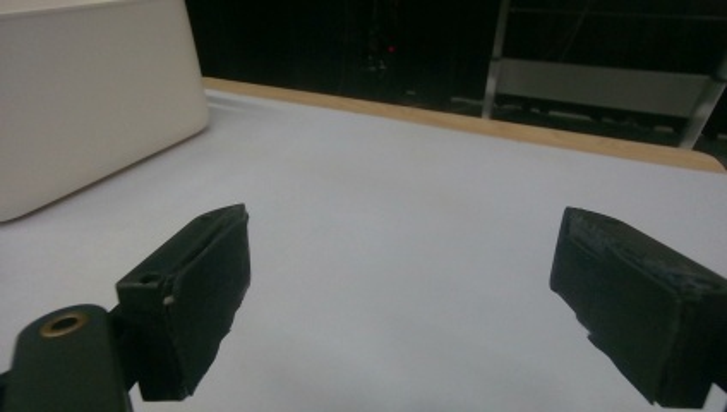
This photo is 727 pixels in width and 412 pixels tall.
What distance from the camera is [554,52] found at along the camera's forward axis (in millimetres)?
1558

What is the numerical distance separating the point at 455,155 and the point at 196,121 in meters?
0.292

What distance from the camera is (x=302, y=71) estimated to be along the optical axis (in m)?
1.584

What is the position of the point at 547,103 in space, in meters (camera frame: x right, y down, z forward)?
(0.832, -0.456, 1.670)

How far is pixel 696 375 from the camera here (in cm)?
6.1

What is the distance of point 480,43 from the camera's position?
66.75 inches

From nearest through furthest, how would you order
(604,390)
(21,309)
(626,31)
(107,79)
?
(604,390) < (21,309) < (107,79) < (626,31)

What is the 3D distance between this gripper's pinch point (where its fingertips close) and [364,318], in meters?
0.132

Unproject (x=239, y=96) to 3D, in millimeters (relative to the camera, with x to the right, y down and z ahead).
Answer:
(-183, -161, 552)

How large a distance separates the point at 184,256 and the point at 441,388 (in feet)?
0.547

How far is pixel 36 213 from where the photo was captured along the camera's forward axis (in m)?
0.316

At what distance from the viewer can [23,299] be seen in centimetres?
24.2

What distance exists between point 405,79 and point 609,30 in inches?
36.53

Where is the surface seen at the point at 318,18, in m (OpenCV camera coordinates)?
(-0.173, -0.725, 1.439)

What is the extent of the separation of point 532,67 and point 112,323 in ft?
5.880

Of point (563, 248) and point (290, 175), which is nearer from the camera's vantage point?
point (563, 248)

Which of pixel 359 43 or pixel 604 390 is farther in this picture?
pixel 359 43

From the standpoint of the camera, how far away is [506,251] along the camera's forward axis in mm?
273

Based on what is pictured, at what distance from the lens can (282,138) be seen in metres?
0.430

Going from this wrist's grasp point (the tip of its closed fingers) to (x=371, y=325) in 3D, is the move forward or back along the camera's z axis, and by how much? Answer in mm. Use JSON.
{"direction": "forward", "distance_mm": 112}

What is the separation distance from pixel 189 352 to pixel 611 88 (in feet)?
6.047

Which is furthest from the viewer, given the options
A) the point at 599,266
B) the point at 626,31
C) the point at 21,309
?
the point at 626,31

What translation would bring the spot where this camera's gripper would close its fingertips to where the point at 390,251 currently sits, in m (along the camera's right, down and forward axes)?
(0.011, 0.027, 0.163)

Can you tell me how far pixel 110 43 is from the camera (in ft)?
1.043

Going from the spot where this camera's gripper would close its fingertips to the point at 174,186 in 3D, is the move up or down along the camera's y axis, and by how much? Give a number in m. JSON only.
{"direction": "up", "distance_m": 0.025}

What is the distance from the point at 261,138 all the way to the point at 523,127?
0.332 metres

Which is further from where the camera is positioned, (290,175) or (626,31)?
(626,31)
